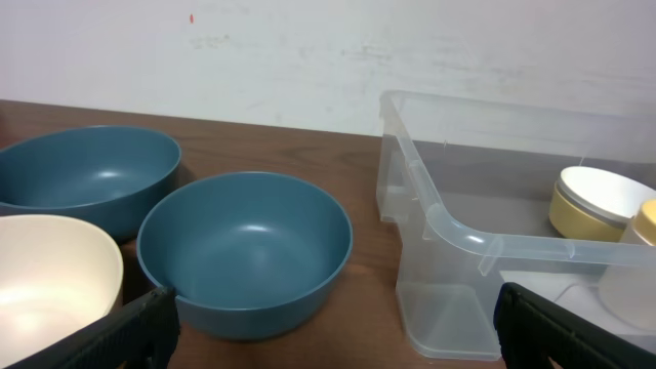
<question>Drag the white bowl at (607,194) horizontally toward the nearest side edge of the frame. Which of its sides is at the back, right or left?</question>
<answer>left</answer>
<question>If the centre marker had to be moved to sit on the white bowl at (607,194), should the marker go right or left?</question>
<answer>right</answer>
